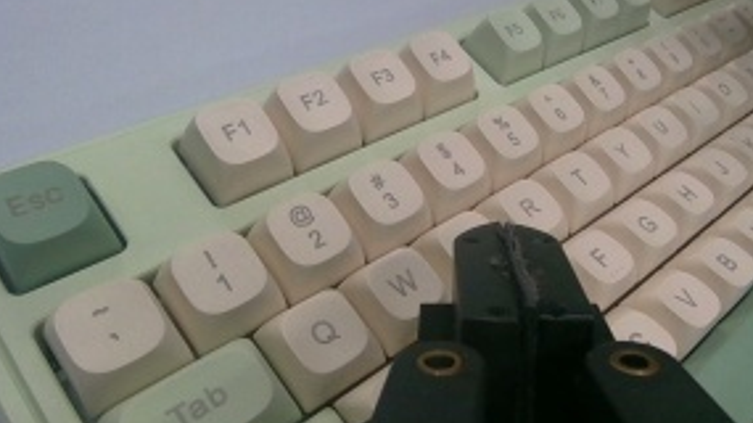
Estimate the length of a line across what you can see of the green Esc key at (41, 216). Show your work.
Real span ≈ 2.0 cm
Edges: (20, 167), (67, 274)
Span in pixels = √((67 - 20)² + (274 - 167)²) = 117 px
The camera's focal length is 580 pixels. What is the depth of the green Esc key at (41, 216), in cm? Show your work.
Depth = focal length × real span / span in pixels = 580 × 2.0 / 117 = 9.9 cm
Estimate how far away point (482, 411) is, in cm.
6.5
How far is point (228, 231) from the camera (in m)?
0.105
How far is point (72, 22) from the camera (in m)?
0.179
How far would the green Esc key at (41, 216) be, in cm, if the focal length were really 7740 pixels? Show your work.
Depth = focal length × real span / span in pixels = 7740 × 2.0 / 117 = 132.3 cm
